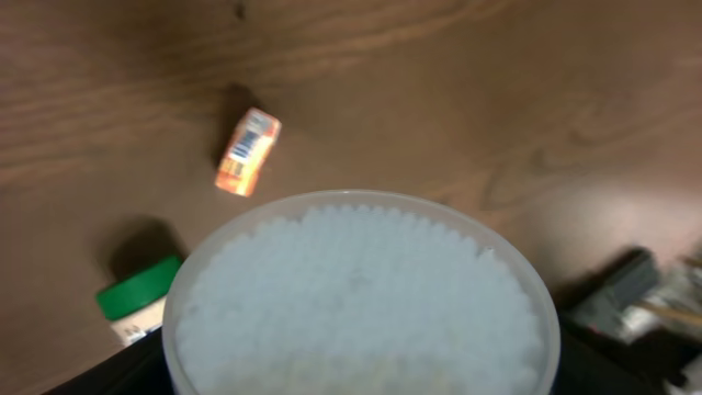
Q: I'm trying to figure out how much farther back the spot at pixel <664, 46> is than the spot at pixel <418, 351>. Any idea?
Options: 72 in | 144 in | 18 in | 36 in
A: 18 in
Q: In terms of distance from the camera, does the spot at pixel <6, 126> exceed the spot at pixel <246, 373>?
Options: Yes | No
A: Yes
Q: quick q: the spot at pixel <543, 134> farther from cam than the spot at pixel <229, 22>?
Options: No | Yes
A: Yes
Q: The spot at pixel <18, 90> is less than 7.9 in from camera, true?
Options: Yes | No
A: No
